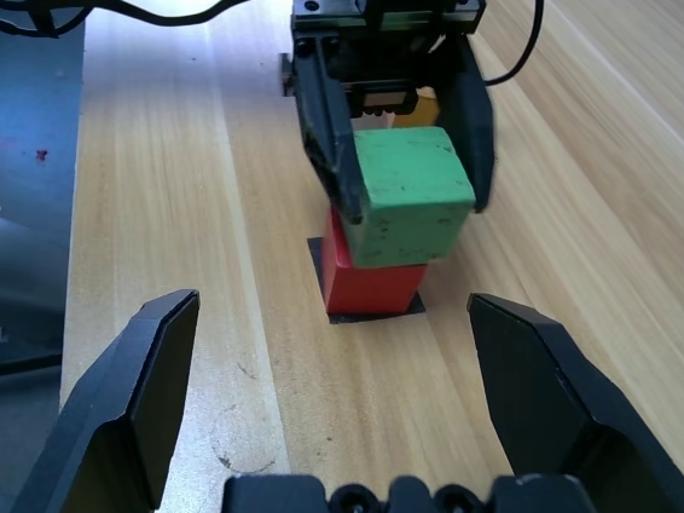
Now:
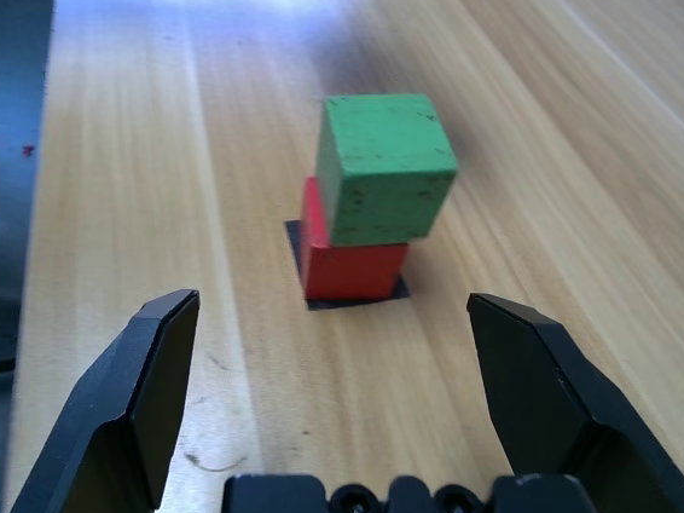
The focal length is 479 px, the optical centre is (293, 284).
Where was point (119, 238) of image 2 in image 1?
[152, 253]
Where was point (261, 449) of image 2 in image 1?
[288, 454]
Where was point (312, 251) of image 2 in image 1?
[336, 270]
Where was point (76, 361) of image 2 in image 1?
hidden
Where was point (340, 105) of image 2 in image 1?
[364, 140]
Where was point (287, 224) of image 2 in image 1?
[309, 241]
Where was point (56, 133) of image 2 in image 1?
[90, 151]
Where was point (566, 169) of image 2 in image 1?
[574, 190]
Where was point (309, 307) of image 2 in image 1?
[331, 321]
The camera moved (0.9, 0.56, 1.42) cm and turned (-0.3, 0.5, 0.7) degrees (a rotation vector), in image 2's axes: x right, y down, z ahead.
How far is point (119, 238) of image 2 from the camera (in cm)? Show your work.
In image 1: (152, 253)
Lens distortion: small
With the camera's turn undone = (152, 253) rotated by (0.3, -0.5, -0.7) degrees = (147, 252)
Parallax in x = 147 - 119 = 28 px
Pixels from centre = 147 - 293 = -146 px
Depth = (focal length * move right - pixels from centre * move ahead) / parallax = (479 * 0.9 - (-146) * 1.42) / 28 = (431.1 - (-207.32)) / 28 = 638.42 / 28 = 22.8 cm
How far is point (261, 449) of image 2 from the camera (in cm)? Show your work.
In image 1: (288, 454)
Lens distortion: small
With the camera's turn undone = (288, 454) rotated by (0.3, -0.5, -0.7) degrees = (286, 451)
Parallax in x = 286 - 261 = 25 px
Pixels from centre = 286 - 293 = -7 px
Depth = (focal length * move right - pixels from centre * move ahead) / parallax = (479 * 0.9 - (-7) * 1.42) / 25 = (431.1 - (-9.94)) / 25 = 441.04 / 25 = 17.6 cm
